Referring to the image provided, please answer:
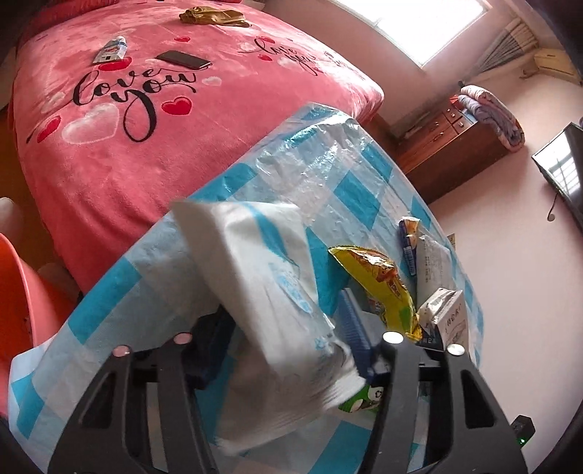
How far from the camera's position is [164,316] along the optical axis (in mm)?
102

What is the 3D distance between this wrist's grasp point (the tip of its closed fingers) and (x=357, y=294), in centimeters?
7.5

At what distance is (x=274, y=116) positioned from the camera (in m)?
0.391

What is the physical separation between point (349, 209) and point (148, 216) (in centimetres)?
21.3

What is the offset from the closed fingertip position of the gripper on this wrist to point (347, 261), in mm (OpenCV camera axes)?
(47, -17, 39)

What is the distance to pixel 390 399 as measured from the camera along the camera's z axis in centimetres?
4.5

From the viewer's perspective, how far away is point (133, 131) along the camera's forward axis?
0.234m

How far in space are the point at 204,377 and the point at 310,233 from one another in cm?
13.4

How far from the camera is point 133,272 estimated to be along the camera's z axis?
0.101 metres

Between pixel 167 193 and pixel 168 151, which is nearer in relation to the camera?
pixel 167 193

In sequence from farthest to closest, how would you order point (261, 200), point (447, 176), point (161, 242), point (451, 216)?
point (447, 176), point (451, 216), point (261, 200), point (161, 242)

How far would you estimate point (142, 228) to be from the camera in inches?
7.89

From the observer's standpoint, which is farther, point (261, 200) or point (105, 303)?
point (261, 200)

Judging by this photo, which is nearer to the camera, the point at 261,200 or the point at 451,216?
the point at 261,200

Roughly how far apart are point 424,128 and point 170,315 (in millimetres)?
2352

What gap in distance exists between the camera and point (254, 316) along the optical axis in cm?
7.9

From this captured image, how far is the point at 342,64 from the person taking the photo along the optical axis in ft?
3.254

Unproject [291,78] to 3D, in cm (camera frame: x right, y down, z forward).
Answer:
(0.9, -44.9, 51.2)

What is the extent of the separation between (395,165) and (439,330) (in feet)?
0.908

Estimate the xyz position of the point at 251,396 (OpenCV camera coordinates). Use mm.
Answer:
(-19, 82, 93)

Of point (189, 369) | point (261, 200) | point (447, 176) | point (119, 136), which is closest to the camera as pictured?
point (189, 369)

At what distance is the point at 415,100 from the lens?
5.824 feet

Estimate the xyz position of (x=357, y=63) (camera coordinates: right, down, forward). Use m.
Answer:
(0.756, -1.893, 1.799)

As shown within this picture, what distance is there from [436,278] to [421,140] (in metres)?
1.881

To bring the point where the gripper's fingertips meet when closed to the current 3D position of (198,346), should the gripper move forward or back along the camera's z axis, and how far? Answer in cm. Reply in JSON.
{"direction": "back", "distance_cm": 5.8}

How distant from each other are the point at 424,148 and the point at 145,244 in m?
1.862

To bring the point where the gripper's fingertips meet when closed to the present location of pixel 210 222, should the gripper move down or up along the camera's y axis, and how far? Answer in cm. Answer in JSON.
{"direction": "up", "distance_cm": 4.1}
